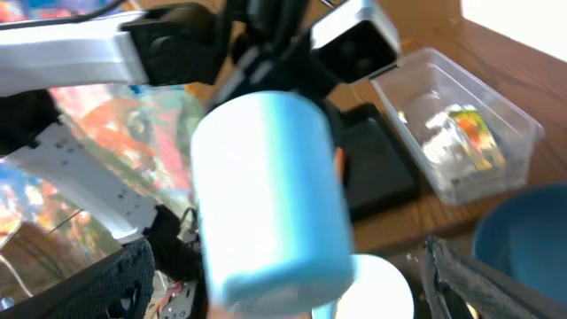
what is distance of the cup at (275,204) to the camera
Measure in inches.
4.3 inches.

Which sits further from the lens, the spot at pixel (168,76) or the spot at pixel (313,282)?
The spot at pixel (168,76).

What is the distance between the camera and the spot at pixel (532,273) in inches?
12.4 inches.

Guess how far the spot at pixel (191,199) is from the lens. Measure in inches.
49.3 inches.

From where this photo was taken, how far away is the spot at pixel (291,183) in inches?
4.5 inches.

